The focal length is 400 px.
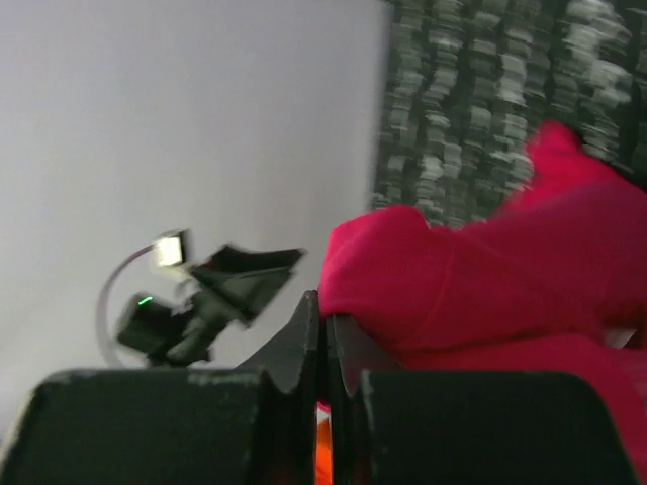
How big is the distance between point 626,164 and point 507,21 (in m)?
0.305

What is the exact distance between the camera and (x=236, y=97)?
2.701 feet

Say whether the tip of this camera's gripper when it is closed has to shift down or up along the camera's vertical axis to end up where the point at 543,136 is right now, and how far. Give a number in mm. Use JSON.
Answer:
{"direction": "up", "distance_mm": 162}

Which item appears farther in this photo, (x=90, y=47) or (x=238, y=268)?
(x=90, y=47)

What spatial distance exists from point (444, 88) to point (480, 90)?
106 millimetres

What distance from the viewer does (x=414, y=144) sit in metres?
0.806

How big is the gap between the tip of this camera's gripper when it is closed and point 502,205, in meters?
0.502

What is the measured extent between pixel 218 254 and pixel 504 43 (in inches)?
20.60

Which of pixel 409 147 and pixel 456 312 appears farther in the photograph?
pixel 409 147

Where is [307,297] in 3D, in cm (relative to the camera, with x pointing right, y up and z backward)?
(-0.7, -1.7, -13.4)

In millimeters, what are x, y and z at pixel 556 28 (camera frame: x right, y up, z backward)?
(294, 280, -502)

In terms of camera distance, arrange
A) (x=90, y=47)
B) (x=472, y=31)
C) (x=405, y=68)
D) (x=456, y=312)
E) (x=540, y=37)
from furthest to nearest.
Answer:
1. (x=405, y=68)
2. (x=90, y=47)
3. (x=472, y=31)
4. (x=540, y=37)
5. (x=456, y=312)

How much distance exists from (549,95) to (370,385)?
1.934ft

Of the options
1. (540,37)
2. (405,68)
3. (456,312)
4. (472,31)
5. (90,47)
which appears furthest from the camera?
(405,68)

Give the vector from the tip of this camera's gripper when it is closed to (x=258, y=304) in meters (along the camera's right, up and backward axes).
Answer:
(-0.082, -0.051, -0.330)

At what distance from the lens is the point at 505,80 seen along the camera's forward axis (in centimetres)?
58.0

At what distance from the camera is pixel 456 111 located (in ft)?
2.253

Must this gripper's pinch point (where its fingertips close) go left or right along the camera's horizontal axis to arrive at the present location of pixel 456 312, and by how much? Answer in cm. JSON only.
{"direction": "right", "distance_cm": 4.8}

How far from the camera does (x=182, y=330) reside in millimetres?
502

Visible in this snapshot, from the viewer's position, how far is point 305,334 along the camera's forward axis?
9.8cm

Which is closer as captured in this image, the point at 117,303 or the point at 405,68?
the point at 117,303

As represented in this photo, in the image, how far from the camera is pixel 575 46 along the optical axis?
47.6 centimetres

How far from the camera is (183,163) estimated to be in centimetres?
80.5

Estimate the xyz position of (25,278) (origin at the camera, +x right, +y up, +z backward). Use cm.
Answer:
(-56.3, -5.9, -73.0)

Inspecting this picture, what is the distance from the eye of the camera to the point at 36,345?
29.90 inches

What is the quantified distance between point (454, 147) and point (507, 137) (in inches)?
4.89

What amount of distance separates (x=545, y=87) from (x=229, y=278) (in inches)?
18.63
